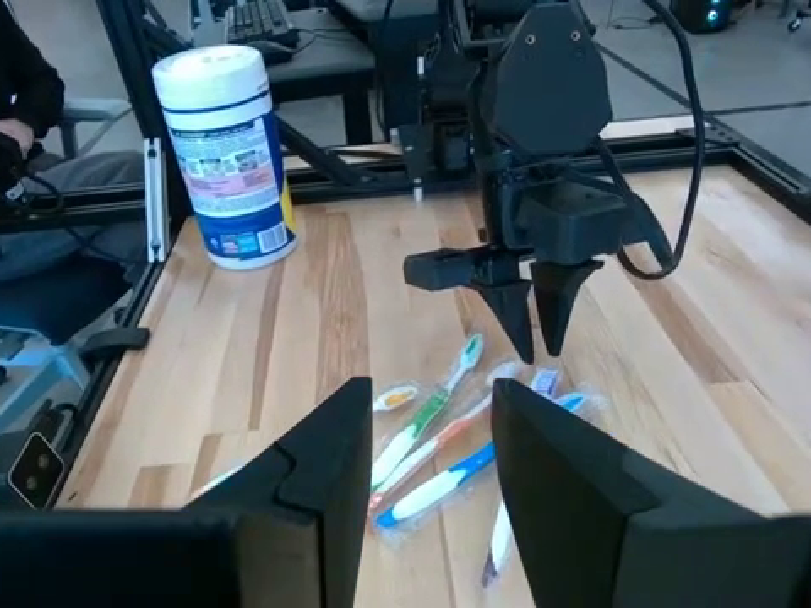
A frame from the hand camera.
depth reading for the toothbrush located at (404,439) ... 409 mm
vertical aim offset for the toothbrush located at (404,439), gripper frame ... 181 mm down
